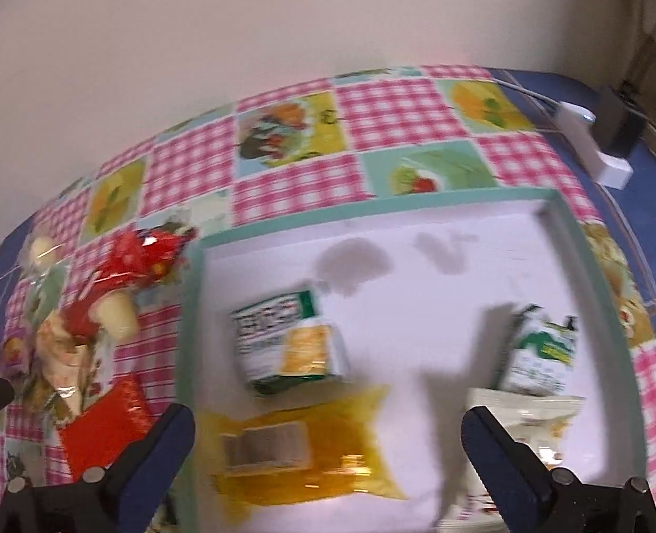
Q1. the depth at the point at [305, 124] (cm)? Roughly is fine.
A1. 34

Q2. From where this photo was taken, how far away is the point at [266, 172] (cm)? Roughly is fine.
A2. 31

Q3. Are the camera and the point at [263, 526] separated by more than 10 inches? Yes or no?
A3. no

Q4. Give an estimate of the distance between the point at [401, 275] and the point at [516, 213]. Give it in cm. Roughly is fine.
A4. 12

